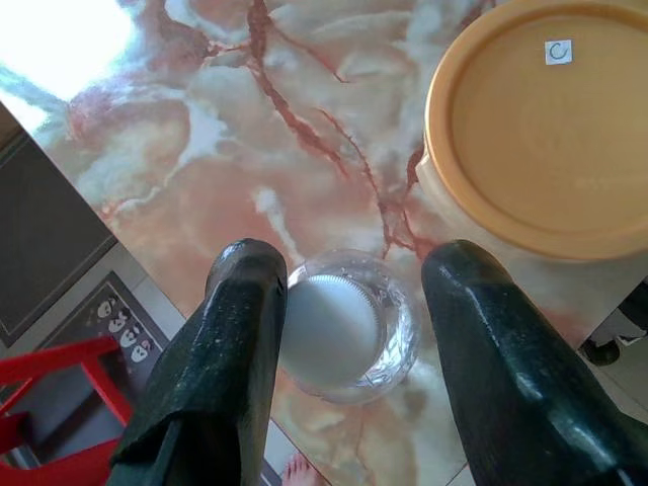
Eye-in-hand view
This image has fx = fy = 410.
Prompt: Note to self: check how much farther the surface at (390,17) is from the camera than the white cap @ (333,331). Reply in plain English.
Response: I'd say 0.172 meters.

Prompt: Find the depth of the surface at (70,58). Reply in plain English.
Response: That's 0.312 meters.

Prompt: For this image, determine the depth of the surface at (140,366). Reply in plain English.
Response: 1.039 meters or so.

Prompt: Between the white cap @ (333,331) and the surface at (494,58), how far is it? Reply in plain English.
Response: Around 0.162 meters.

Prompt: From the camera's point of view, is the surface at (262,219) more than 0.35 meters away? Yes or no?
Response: no

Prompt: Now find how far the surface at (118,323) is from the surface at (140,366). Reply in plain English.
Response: The distance is about 0.133 meters.

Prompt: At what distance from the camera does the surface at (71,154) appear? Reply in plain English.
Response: 0.292 meters, roughly.

